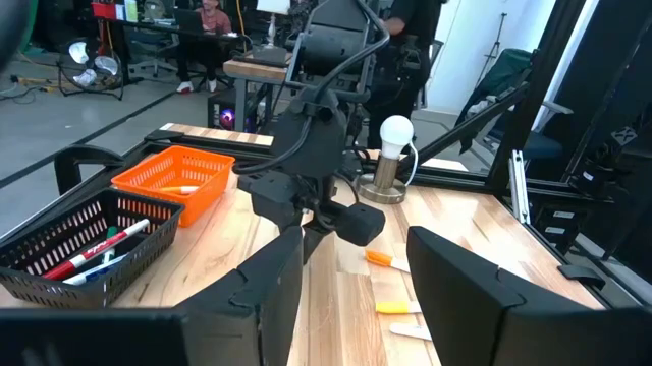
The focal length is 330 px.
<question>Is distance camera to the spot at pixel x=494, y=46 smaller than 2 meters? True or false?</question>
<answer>false</answer>
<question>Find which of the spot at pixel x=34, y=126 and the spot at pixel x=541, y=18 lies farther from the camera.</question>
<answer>spot at pixel x=541, y=18</answer>
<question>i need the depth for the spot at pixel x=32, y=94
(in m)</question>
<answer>3.35</answer>
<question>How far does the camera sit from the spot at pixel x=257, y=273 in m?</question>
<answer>0.07</answer>
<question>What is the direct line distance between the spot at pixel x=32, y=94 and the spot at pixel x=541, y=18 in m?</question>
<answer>5.34</answer>
